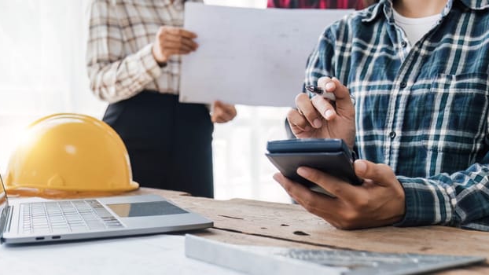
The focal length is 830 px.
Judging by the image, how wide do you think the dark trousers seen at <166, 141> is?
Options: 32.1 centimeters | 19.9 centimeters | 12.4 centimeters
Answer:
32.1 centimeters
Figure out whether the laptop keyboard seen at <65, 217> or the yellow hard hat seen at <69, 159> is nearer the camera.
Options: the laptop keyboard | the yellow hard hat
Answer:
the laptop keyboard
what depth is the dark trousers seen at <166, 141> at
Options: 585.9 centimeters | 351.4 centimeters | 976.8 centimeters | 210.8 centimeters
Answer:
210.8 centimeters
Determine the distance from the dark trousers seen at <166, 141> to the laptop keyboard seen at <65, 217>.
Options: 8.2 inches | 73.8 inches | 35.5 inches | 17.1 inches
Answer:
35.5 inches
